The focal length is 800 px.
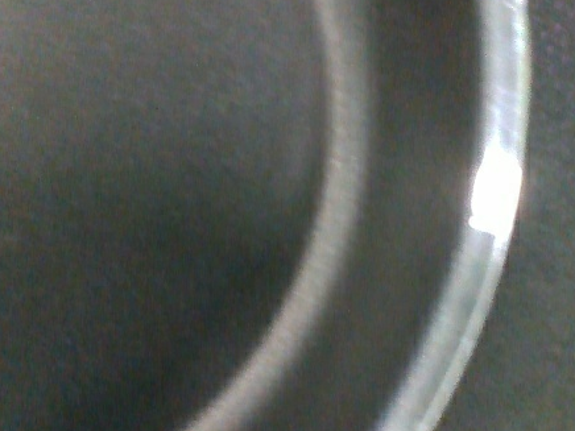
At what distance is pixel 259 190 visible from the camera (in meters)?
0.170

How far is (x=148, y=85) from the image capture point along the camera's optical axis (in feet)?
0.562

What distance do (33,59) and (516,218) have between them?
0.354ft

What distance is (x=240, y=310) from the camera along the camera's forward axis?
6.62 inches

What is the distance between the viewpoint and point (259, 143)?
170mm

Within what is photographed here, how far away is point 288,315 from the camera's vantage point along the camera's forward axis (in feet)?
0.545

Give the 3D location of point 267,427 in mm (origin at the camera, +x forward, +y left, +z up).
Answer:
(156, 4, -42)

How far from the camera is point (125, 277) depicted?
0.170m

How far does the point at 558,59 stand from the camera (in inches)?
6.77

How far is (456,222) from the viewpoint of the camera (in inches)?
5.39

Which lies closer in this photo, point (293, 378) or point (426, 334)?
point (426, 334)

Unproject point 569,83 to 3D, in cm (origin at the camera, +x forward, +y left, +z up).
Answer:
(17.2, -6.0, 2.8)

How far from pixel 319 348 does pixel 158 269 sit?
0.039 m

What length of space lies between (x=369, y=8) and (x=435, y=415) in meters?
0.080

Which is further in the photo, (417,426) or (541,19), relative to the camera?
(541,19)

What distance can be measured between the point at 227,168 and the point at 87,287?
0.129 feet

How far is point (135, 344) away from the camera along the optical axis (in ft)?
0.557

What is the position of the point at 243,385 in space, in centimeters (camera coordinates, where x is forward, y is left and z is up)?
(16.5, 0.9, -3.5)

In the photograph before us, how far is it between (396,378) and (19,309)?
8.3cm

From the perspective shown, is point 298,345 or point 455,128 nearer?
point 455,128

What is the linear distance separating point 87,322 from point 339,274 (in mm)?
55
